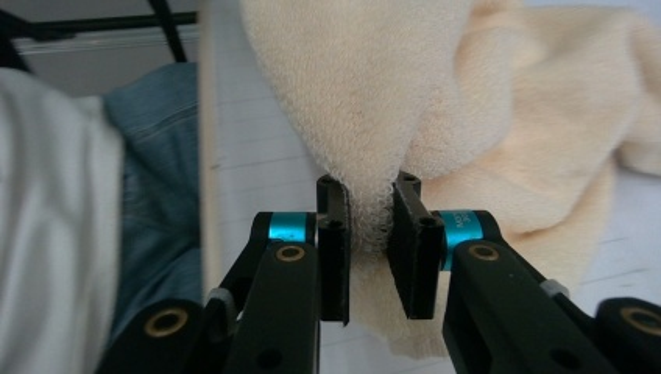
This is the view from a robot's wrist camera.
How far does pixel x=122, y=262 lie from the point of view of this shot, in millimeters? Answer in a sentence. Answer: The estimated depth of pixel x=122, y=262 from the camera is 248 millimeters.
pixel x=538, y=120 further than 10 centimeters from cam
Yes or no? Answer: Yes
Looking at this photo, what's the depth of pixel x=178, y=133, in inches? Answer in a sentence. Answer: The distance from the camera to pixel x=178, y=133 is 13.3 inches.
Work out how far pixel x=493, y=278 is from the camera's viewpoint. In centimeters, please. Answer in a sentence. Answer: The camera sees pixel x=493, y=278 at a depth of 6.1 centimeters.
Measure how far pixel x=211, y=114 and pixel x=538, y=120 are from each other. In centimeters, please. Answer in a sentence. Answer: The segment joining pixel x=211, y=114 and pixel x=538, y=120 has a length of 21.9 centimeters.
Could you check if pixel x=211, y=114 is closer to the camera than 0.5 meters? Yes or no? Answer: Yes
